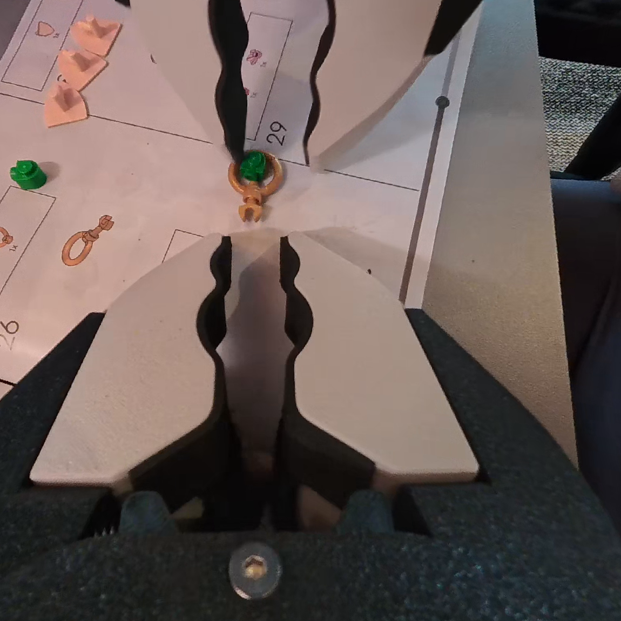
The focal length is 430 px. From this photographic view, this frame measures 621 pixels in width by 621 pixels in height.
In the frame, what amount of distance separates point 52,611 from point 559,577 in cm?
5.8

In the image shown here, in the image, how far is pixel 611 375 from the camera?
0.835ft

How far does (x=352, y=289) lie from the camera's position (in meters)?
0.103

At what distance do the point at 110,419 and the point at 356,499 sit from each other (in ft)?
0.132

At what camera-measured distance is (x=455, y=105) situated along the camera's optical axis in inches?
6.30

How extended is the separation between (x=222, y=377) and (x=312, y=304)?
0.092 ft

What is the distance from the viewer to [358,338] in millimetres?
90

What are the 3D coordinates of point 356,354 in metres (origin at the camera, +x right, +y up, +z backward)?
(0.008, -0.008, -0.086)

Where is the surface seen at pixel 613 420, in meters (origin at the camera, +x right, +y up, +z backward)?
(0.149, -0.053, -0.248)

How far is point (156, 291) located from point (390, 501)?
0.209 feet

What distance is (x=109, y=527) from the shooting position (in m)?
0.063

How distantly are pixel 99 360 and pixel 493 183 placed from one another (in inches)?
5.48

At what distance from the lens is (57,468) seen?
63mm

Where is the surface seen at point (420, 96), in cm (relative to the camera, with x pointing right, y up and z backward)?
(3.9, 8.0, -16.0)

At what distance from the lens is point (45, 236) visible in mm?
139

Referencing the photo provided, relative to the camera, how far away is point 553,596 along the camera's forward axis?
58 millimetres

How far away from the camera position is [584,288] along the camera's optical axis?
272 mm
